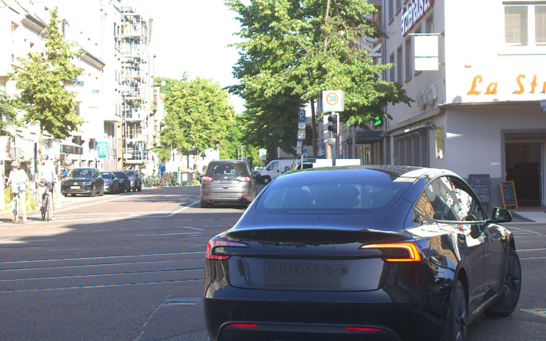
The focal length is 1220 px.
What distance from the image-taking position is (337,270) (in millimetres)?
7868

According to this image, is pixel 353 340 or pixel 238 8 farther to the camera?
pixel 238 8

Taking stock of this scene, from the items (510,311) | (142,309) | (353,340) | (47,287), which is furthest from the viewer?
(47,287)

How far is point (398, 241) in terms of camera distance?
787cm

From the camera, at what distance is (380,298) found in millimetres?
7846

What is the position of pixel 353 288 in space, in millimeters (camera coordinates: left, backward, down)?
(-518, -7814, 751)

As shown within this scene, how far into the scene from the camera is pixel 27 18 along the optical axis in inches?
2762

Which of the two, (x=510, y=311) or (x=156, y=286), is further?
(x=156, y=286)

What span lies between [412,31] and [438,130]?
28.2 ft

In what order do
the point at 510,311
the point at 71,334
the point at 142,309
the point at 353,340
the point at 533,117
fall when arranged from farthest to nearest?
1. the point at 533,117
2. the point at 142,309
3. the point at 510,311
4. the point at 71,334
5. the point at 353,340

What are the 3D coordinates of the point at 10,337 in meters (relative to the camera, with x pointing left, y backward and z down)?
(2.16, -10.11, 1.37)

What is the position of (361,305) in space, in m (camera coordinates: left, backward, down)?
(-0.56, -7.68, 0.85)

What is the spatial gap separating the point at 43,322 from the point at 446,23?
2930 centimetres

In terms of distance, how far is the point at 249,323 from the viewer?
7976mm

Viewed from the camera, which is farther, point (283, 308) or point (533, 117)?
point (533, 117)

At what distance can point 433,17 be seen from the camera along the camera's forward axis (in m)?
42.3

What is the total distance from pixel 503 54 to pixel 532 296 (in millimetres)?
24336

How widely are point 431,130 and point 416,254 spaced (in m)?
35.6

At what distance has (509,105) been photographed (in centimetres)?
3650

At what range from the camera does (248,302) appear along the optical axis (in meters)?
7.94

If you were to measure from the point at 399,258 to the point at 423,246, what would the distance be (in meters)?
0.19

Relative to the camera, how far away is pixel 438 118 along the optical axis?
41302 mm

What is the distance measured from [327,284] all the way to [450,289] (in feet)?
2.63
